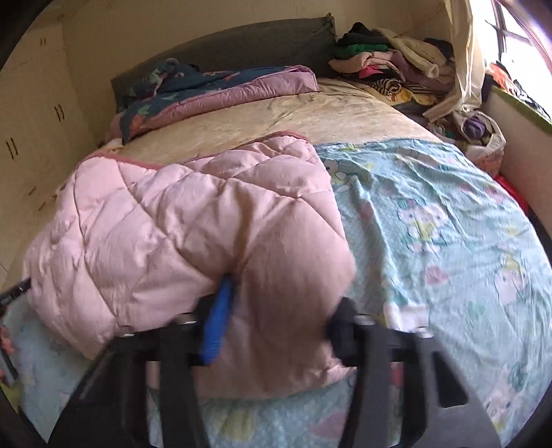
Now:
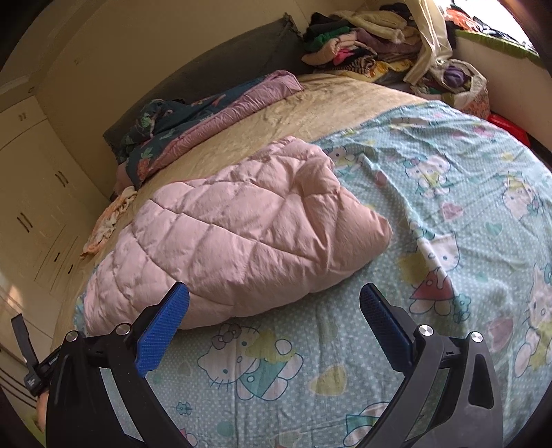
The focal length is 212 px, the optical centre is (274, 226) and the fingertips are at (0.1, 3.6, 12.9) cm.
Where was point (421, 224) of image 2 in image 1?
[396, 284]
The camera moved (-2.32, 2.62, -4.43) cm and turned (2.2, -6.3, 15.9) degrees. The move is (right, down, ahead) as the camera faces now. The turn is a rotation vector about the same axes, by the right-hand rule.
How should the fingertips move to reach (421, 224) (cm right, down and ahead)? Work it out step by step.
Same point in image 1: (396, 284)
Lens distortion: too large to triangulate
Depth ~ 20.1 cm
Right of the camera ~ 16.9 cm
Down from the camera ~ -0.2 cm
From the fingertips = (right, down, depth) - fingertips = (16.9, -0.2, 20.1) - (0.1, 3.6, 12.9) = (16.8, -3.8, 7.2) cm
If I closed now, would that point be between the fingertips? no
